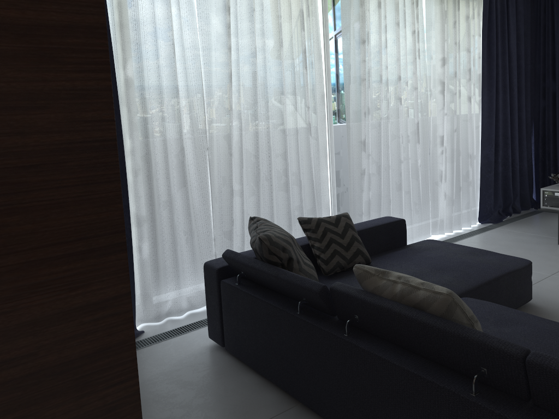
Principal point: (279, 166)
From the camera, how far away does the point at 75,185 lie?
121cm

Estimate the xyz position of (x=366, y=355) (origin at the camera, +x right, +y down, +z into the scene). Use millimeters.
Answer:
(324, 706, 1796)

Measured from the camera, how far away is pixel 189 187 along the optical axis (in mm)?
3297

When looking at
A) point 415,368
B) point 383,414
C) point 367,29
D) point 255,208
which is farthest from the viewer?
point 367,29

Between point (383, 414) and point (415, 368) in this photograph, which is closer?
point (415, 368)

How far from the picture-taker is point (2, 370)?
114 centimetres

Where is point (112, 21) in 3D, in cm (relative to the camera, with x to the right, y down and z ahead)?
(-101, -88, 290)

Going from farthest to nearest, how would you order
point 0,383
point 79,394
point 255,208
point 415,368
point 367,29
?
point 367,29 > point 255,208 > point 415,368 > point 79,394 > point 0,383

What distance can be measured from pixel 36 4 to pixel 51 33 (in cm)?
7

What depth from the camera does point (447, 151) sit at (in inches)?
195

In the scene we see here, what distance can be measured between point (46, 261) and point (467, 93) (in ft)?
15.5

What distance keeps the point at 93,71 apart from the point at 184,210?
2.09 m

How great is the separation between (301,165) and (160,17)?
60.9 inches

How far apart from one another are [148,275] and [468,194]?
3.53m

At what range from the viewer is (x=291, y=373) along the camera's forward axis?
2.20 m

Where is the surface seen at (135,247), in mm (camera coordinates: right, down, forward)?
(-928, 522, 3110)

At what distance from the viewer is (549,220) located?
537 centimetres

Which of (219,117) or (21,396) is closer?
(21,396)

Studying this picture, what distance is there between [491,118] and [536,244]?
4.92ft

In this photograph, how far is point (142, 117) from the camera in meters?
3.02

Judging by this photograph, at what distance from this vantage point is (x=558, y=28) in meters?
5.56

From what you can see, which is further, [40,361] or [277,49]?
[277,49]

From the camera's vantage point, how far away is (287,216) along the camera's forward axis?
376cm
